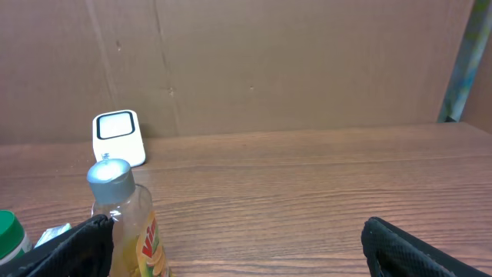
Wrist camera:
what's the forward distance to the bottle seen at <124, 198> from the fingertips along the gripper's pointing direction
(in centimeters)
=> 8.0cm.
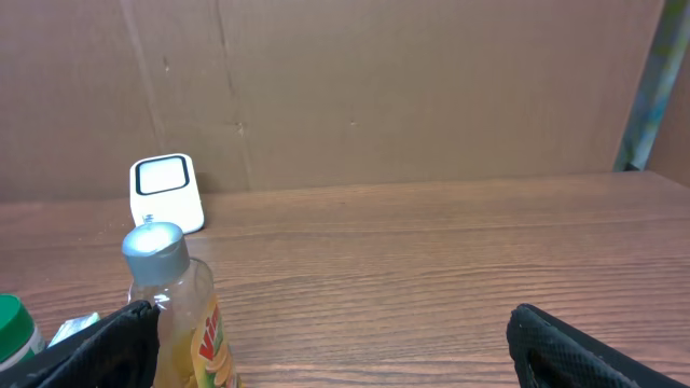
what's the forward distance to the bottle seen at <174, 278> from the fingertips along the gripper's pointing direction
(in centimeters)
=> 8.0cm.
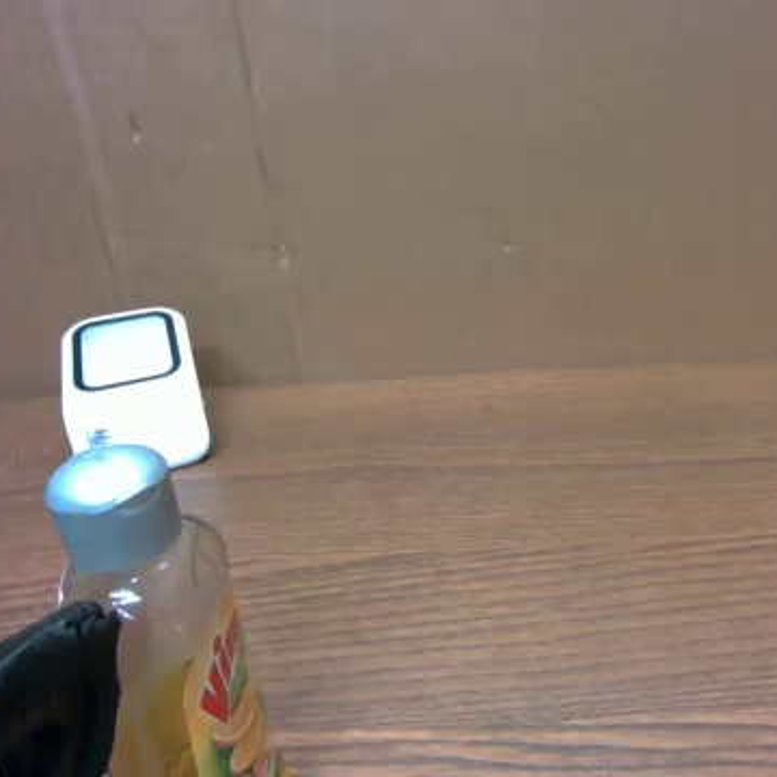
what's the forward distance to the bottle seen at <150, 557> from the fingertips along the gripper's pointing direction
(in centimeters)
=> 8.0cm.
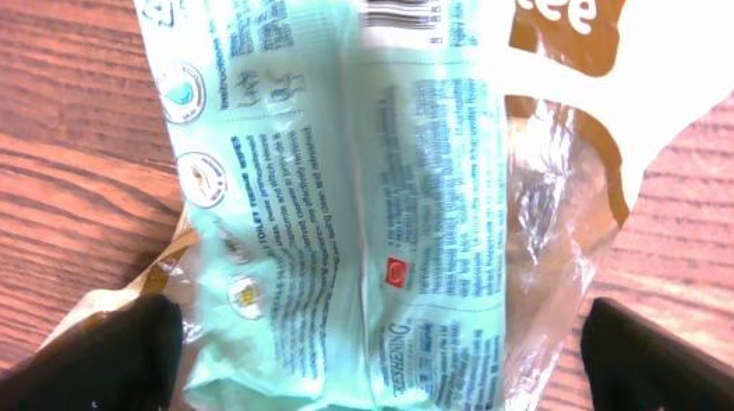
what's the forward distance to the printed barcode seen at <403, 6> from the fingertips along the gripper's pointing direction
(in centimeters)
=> 1.0cm.
